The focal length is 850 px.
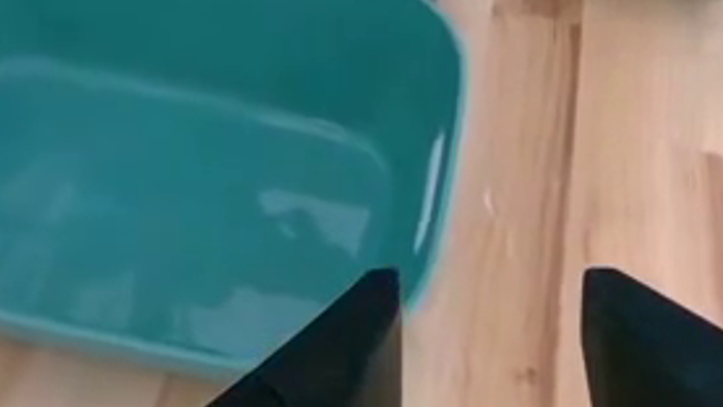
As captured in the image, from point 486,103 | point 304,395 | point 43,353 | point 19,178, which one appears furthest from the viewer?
point 486,103

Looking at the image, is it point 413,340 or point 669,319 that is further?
point 413,340

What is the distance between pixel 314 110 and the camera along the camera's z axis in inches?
14.01

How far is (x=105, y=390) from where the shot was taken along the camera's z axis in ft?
0.981

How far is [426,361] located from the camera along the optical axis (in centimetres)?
31.7

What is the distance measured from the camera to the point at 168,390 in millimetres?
301

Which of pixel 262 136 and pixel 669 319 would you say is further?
pixel 262 136

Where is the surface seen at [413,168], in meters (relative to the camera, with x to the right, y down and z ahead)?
(0.021, -0.014, 0.330)

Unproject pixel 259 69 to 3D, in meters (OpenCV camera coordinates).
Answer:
(-0.041, -0.055, 0.345)

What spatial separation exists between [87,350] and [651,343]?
235 mm

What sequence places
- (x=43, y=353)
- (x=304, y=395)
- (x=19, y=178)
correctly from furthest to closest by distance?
(x=19, y=178), (x=43, y=353), (x=304, y=395)

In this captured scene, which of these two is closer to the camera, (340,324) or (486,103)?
(340,324)

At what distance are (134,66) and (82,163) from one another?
46mm

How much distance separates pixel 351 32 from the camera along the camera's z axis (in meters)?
0.322

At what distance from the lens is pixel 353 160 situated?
1.163 ft

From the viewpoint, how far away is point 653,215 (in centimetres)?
36.3

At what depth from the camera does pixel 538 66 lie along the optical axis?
1.308 feet

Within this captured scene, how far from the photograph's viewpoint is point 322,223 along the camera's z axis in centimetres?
34.0

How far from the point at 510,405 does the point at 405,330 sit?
0.047 m

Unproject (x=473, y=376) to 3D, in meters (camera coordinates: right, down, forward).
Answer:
(0.042, 0.064, 0.316)

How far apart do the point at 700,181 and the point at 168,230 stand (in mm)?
234

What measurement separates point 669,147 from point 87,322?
26.0cm

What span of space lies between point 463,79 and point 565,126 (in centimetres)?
11.2
